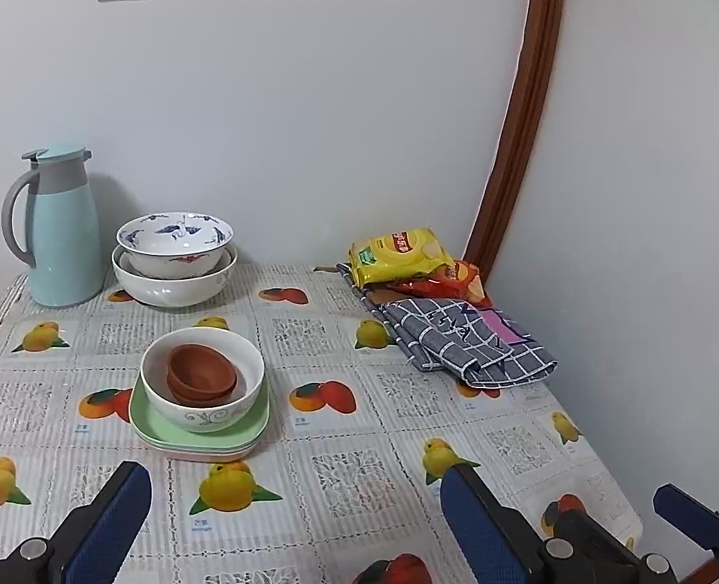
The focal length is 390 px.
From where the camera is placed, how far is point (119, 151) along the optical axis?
53.3 centimetres

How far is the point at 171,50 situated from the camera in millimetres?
493

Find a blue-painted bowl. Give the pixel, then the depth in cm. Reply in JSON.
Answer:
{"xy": [173, 244], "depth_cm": 60.8}

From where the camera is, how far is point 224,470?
13.09 inches

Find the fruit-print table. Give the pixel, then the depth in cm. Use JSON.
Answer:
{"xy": [302, 561], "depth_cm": 27.2}

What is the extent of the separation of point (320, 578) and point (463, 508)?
0.809 feet

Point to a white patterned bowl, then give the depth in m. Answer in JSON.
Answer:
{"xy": [212, 414], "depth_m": 0.311}

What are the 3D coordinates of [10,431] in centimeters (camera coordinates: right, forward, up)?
(-36.0, 27.0, -13.1)

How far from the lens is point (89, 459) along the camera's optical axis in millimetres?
286

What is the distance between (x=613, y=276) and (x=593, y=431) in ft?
0.958

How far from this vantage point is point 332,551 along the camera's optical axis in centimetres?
28.8

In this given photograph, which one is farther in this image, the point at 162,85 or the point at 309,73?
the point at 309,73

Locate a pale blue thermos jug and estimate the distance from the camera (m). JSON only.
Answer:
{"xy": [59, 228], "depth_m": 0.424}

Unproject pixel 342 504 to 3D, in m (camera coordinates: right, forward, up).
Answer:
(-0.011, 0.335, -0.200)

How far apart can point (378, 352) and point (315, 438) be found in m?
0.202

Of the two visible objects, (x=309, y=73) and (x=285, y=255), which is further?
(x=285, y=255)

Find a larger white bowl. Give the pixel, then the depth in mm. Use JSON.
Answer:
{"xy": [168, 289], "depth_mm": 483}

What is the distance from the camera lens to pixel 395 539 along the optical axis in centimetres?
31.4

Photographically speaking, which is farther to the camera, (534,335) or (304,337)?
(534,335)

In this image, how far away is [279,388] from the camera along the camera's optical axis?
45.4 centimetres

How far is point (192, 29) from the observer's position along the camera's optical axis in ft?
1.610

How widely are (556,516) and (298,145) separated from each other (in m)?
0.690

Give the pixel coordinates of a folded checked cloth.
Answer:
[468,343]
